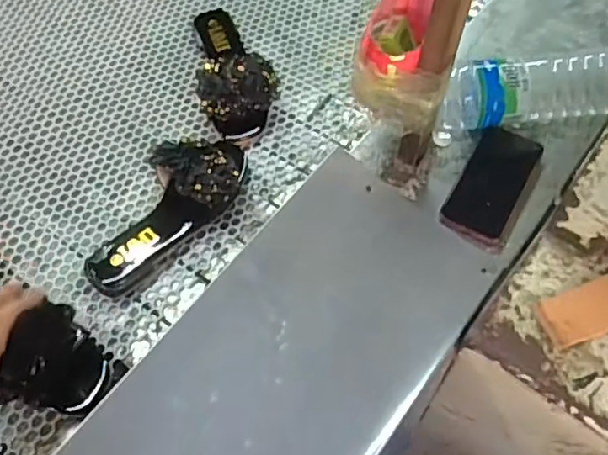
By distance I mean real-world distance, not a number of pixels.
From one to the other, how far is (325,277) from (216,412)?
0.609ft

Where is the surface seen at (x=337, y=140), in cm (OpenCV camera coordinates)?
(4.5, -11.8, 80.2)

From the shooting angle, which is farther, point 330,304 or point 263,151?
point 263,151

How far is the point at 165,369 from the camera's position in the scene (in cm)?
58.6

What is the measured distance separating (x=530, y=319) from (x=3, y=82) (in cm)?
78.4

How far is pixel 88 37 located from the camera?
91.6cm

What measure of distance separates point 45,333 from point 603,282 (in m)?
0.602

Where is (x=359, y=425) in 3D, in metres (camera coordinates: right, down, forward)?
(0.054, 0.195, 0.575)

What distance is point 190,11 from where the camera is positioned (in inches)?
36.67

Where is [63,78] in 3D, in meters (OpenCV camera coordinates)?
(-0.351, -0.218, 0.866)

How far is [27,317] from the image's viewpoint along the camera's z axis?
60.8 centimetres

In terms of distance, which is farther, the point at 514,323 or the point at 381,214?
the point at 381,214

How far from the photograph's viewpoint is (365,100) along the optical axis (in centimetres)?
66.6

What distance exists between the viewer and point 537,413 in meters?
0.618

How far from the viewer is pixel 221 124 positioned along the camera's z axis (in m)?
0.782

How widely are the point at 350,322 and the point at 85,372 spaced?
292mm

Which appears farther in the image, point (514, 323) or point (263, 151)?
point (263, 151)

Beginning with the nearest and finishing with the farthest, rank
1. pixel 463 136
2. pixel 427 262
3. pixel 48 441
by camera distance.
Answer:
pixel 48 441, pixel 427 262, pixel 463 136

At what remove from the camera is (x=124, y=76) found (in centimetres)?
87.1

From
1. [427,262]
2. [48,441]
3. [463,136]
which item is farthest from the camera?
[463,136]

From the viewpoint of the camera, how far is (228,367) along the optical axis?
59.6 centimetres

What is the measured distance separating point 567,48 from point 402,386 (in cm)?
54.2

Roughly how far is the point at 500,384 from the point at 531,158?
0.951 feet
